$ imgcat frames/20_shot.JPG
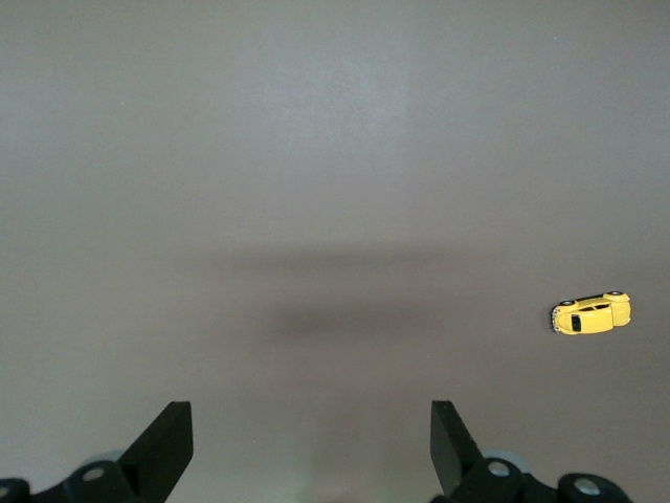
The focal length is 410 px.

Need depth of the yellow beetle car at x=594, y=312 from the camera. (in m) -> about 0.555 metres
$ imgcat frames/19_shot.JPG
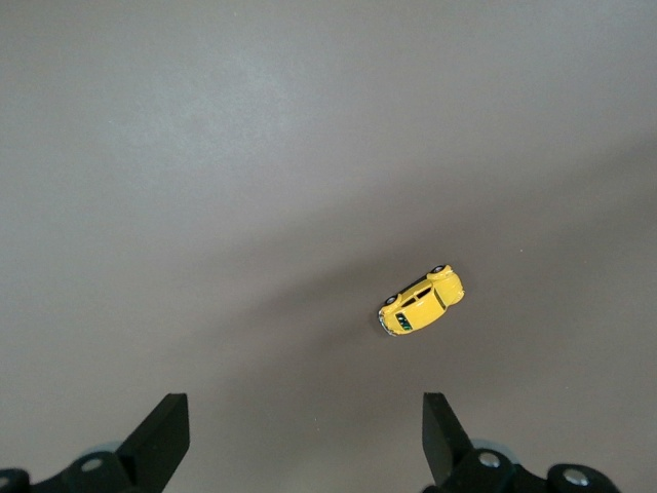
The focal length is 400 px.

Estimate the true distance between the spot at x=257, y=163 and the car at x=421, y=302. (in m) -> about 0.245 metres
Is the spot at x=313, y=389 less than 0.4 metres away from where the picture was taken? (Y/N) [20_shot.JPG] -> N
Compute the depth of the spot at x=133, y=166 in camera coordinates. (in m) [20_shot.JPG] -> about 0.552 metres
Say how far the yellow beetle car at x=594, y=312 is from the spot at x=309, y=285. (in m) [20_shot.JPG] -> about 0.397 metres
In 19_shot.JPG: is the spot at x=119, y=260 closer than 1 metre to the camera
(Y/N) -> Y
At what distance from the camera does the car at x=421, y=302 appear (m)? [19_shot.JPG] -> about 0.464 metres
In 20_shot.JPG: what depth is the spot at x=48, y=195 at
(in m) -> about 0.562 metres
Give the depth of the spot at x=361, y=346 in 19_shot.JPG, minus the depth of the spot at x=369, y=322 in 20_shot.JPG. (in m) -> -0.094 metres
